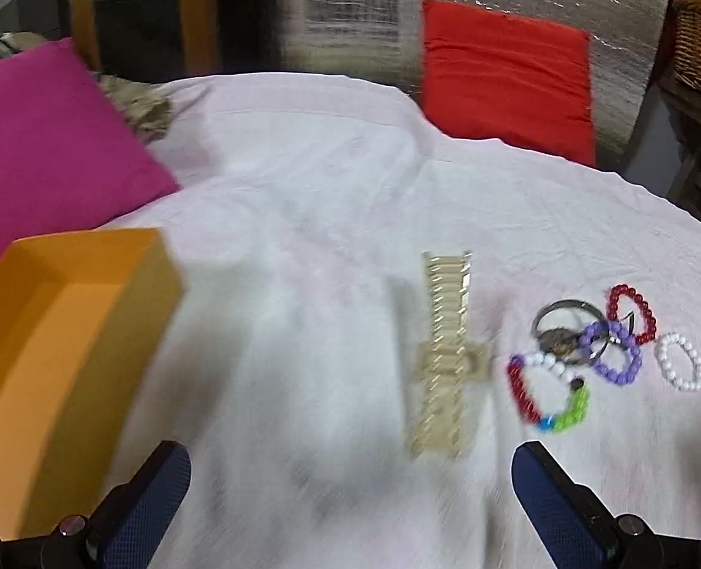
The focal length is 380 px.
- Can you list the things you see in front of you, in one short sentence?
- I see a whitish cloth-covered surface with an open box, two cushions, a pale ridged strip-like object, several beaded bracelets and a dark metal ring-shaped item.
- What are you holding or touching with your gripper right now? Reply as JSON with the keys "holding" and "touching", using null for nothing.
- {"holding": null, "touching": null}
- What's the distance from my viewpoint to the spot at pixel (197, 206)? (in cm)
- 40.7 centimetres
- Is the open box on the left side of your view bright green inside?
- No, the inside of the open box on the left is orange-yellow, not green.
